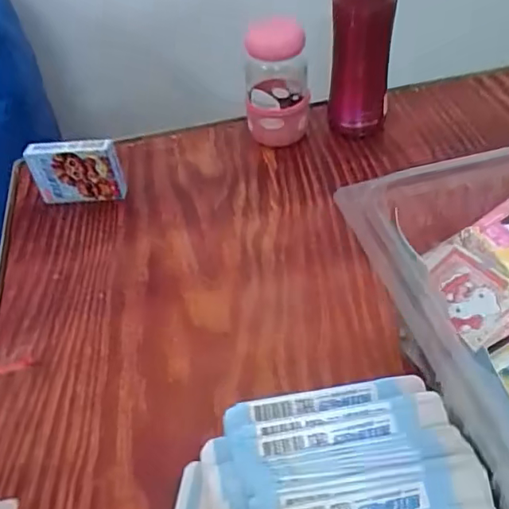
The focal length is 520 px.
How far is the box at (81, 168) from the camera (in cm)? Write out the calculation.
Edges: (31, 174), (121, 168)
Real size ≈ 9.9 cm
Size in pixels = √((121 − 31)² + (174 − 168)²) = 90 px
Distance = focal length × real size ÷ size in pixels = 520 × 9.9 ÷ 90 = 57.2 cm
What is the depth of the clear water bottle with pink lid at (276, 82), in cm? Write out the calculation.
Edges: (275, 17), (279, 146)
Real size ≈ 15.0 cm
Size in pixels = √((279 − 275)² + (146 − 17)²) = 129 px
Distance = focal length × real size ÷ size in pixels = 520 × 15.0 ÷ 129 = 60.5 cm
